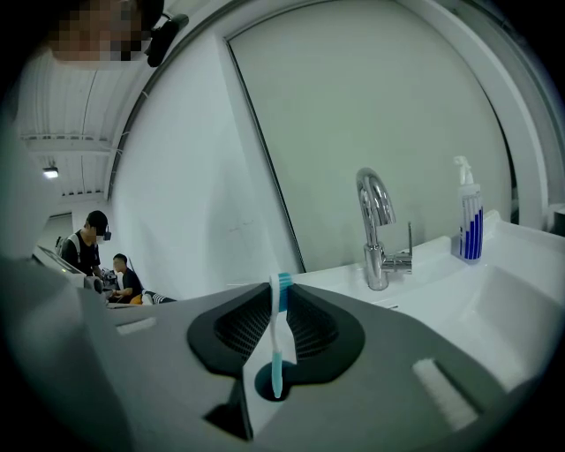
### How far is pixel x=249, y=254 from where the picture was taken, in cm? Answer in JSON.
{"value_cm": 44.8}

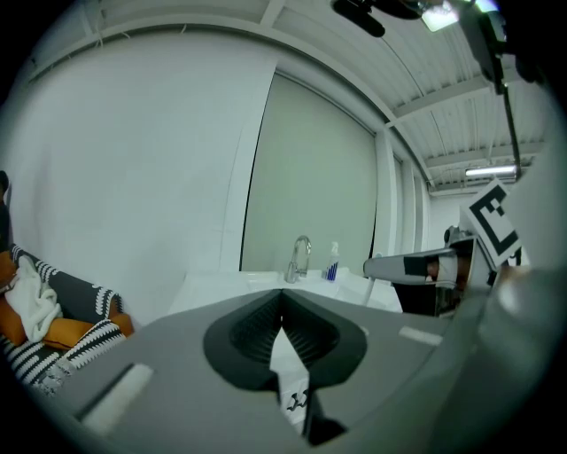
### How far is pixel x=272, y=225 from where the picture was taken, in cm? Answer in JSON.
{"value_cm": 89.5}

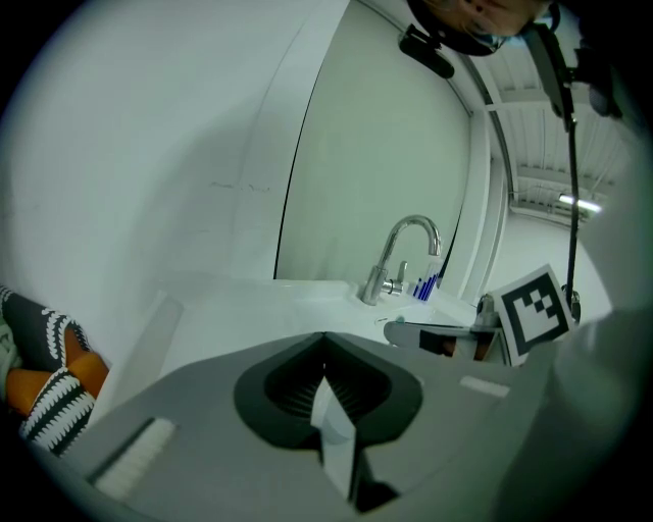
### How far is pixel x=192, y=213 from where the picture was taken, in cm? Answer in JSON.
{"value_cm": 23.7}

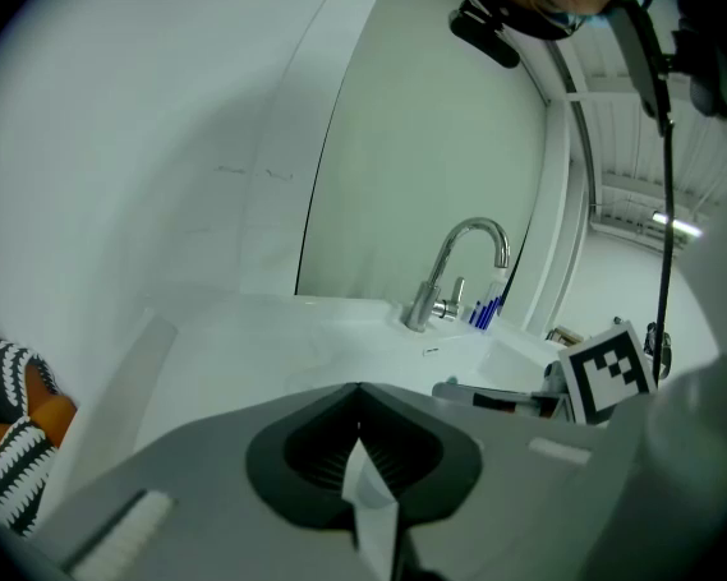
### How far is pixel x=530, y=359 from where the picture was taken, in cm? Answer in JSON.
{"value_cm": 43.1}

